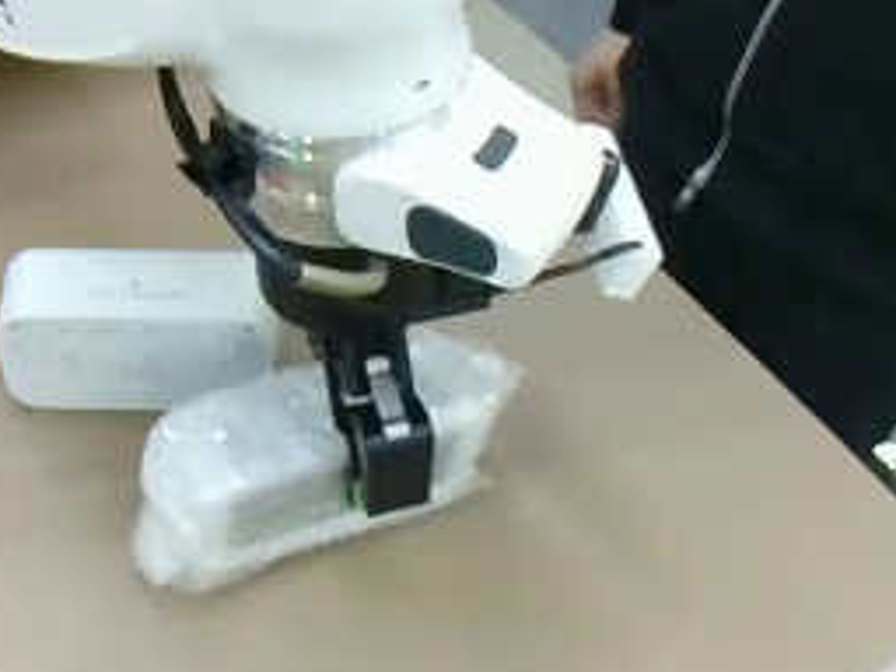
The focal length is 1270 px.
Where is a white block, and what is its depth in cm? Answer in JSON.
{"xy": [106, 330], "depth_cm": 57.7}
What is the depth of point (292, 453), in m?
0.52
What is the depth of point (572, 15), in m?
2.54
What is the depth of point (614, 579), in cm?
60.4
